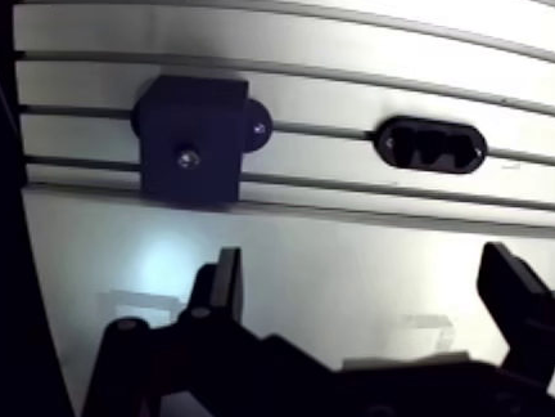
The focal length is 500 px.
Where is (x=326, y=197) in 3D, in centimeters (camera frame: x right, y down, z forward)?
(4.5, -1.0, 44.8)

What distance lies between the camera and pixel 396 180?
1.439 ft

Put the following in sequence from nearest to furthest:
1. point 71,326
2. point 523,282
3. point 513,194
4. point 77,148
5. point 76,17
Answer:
point 523,282 → point 76,17 → point 77,148 → point 513,194 → point 71,326

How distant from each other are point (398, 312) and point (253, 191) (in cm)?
20.4

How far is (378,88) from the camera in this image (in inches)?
15.53

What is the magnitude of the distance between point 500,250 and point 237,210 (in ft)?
1.02

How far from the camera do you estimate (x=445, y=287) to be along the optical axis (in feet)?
1.61

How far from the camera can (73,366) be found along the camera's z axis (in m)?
0.55

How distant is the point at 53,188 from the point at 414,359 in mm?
433

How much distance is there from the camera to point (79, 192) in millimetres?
435

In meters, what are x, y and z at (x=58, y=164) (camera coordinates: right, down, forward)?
(-0.205, -0.041, 0.429)

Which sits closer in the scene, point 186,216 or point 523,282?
point 523,282

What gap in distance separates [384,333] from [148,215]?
0.922ft

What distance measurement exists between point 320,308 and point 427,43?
279mm

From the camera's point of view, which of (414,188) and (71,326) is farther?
(71,326)

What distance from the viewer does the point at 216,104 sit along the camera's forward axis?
339mm

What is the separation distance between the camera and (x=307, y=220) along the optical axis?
0.45 meters

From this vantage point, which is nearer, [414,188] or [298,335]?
[414,188]

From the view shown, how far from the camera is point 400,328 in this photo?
0.52 meters

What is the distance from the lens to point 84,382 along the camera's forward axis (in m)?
0.56

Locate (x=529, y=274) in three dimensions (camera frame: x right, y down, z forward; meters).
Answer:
(0.079, 0.021, 0.139)

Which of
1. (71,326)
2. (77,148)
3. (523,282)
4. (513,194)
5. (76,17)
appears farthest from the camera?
(71,326)

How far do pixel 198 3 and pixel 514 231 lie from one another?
0.37 meters
